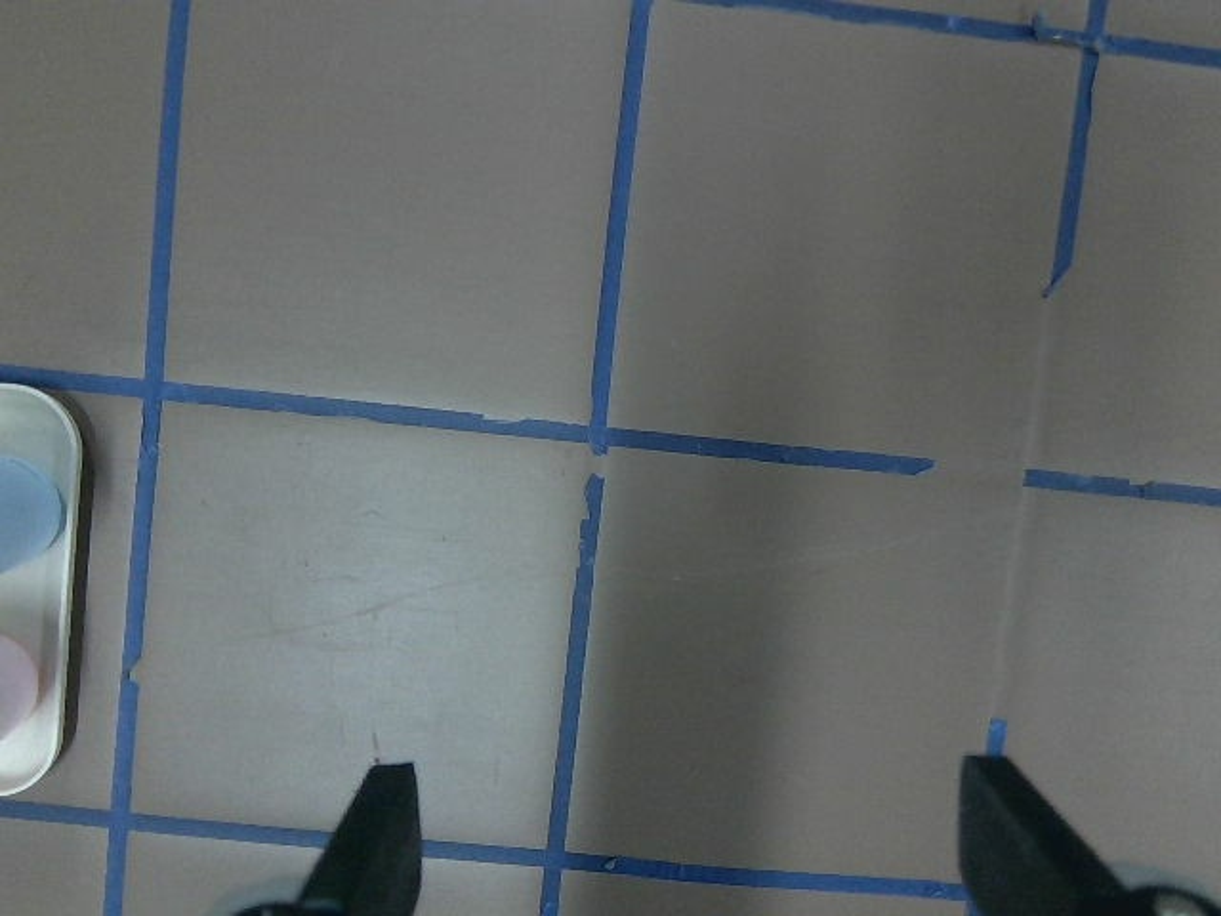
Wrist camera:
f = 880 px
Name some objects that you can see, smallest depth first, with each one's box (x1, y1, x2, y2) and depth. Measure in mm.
- light blue cup: [0, 456, 63, 574]; 455 mm
- pink cup: [0, 635, 38, 740]; 463 mm
- white tray: [0, 384, 82, 796]; 475 mm

